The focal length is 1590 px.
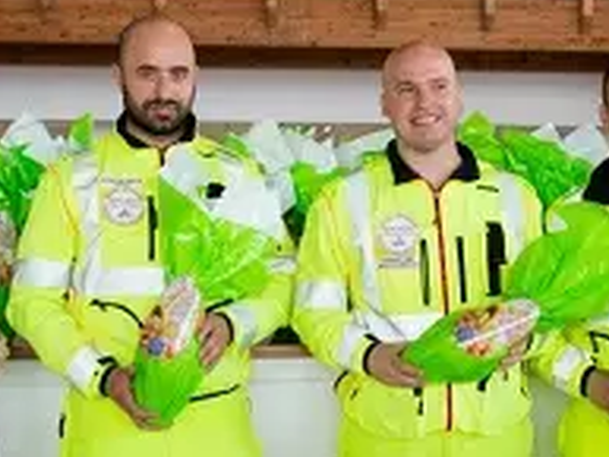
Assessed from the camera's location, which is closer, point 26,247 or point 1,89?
point 26,247

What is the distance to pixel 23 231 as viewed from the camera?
3806 mm

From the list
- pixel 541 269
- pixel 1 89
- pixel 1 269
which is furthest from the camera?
pixel 1 89

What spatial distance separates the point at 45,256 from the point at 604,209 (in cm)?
125

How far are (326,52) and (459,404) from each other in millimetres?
11171

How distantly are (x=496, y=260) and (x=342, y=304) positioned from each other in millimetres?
361

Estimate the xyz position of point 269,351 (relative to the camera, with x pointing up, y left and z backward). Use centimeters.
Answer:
(-32, 9, -413)

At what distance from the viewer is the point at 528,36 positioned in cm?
1391

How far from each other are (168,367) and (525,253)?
0.79m

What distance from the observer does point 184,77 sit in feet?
12.1

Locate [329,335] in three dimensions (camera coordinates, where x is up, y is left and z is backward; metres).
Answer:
(-0.24, -0.06, -3.54)

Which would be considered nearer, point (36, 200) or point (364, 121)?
point (36, 200)

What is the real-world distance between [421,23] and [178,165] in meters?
10.5

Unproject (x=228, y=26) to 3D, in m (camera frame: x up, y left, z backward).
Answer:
(1.72, 0.63, -13.87)

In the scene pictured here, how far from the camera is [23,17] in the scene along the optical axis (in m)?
13.9

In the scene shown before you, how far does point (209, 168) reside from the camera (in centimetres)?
367

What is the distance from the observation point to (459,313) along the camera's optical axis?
11.0 feet

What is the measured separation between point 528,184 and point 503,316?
51 cm

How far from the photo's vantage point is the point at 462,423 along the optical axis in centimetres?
350

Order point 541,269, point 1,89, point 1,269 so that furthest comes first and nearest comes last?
point 1,89, point 1,269, point 541,269

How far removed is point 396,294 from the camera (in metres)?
3.55

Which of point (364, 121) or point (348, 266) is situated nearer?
point (348, 266)

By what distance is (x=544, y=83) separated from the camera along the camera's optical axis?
610 inches
